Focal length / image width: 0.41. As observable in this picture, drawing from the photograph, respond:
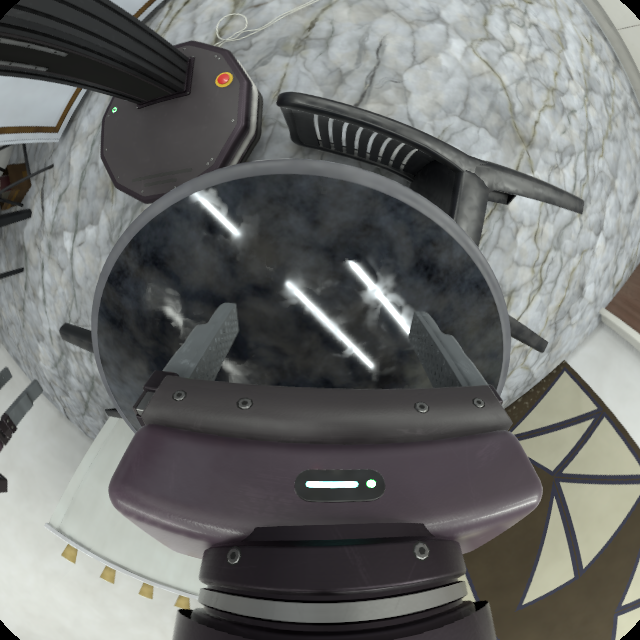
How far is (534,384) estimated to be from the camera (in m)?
1.285

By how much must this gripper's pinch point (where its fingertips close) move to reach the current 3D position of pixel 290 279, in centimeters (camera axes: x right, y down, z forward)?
(-2.9, -3.5, 6.1)

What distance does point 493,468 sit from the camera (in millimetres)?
48

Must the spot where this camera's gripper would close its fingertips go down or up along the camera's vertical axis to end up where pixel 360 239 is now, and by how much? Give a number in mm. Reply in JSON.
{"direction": "up", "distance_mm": 66}

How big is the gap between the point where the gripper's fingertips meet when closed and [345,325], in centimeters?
8.4

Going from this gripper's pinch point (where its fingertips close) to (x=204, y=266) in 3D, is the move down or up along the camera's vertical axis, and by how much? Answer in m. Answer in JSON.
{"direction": "up", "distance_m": 0.048}

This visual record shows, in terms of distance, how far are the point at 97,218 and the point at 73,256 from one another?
0.966ft

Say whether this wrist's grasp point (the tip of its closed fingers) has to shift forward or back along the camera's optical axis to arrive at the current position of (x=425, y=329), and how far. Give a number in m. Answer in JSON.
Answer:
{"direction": "back", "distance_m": 0.023}

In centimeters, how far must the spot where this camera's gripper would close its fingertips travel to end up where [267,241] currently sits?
9.2

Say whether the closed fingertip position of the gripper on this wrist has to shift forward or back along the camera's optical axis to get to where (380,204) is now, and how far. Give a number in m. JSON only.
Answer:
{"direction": "forward", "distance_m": 0.030}

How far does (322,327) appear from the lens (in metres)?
0.246

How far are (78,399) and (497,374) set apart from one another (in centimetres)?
248.3

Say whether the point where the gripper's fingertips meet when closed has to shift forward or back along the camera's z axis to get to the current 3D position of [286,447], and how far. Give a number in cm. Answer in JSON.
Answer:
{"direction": "back", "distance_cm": 10.7}

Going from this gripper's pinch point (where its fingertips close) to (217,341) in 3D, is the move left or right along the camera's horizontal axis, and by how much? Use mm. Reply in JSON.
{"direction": "left", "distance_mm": 55}

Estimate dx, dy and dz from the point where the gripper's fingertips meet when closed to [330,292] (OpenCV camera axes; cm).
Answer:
(0.6, -2.5, 6.6)

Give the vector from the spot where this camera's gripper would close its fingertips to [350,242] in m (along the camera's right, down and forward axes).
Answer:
(0.022, -0.064, 0.045)

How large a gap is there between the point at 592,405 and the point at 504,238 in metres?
1.139

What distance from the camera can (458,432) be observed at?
6.1cm

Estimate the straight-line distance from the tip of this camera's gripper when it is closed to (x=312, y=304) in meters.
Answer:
0.074

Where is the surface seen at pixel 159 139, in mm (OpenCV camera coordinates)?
(-442, -497, 513)
